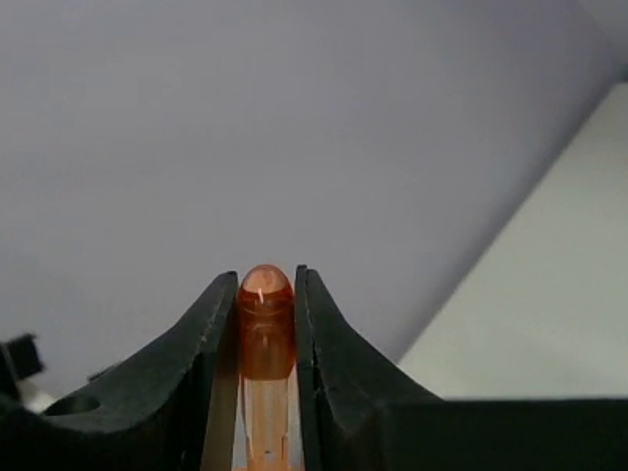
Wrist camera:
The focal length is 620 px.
- What's the camera's distance to the spot at (293, 43)? Answer in meters. No need to be exact. Tell me briefly.
- The depth is 0.71 m.
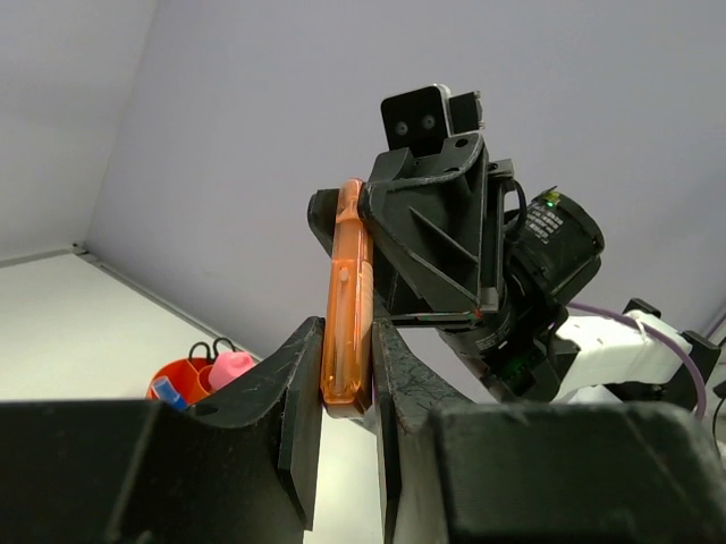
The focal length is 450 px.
- What's the camera's distance to the spot at (557, 87)? Answer in meters. No need to be exact. Tell me briefly.
- The depth is 0.63 m.
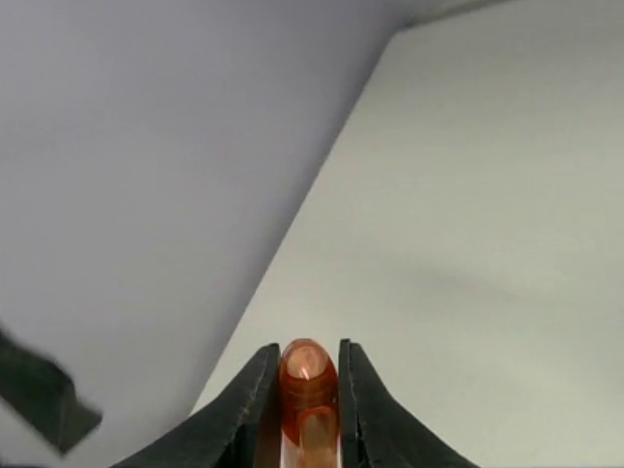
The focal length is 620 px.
- What's the camera's distance to the spot at (265, 22)? Answer in meters. No need to be exact. Tell me briefly.
- The depth is 0.78 m.
